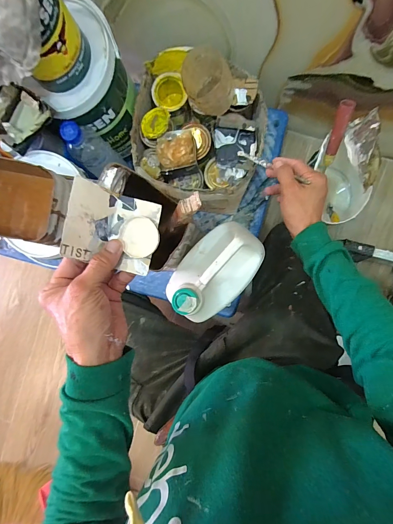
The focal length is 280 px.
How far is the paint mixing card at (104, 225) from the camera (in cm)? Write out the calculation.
Edges: (65, 215), (159, 239)
Physical size ≈ 9.5 cm
Size in pixels = sqrt((159 - 65)^2 + (239 - 215)^2) = 97 px
Depth = focal length * physical size / size in pixels = 280 * 9.5 / 97 = 27.4 cm
